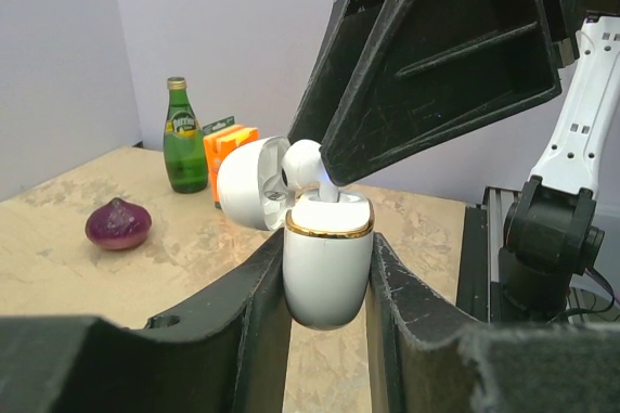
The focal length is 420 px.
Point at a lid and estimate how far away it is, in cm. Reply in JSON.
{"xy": [256, 199], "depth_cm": 10.7}
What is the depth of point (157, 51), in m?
0.830
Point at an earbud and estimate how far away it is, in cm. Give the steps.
Position in the image: (301, 162)
Edges: (285, 184), (324, 168)
Span in pixels = √((324 − 285)² + (184 − 168)²) = 42 px
Real span ≈ 1.2 cm
Depth = focal length × real span / span in pixels = 420 × 1.2 / 42 = 12.0 cm
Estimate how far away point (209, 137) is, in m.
0.621
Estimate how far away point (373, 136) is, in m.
0.125
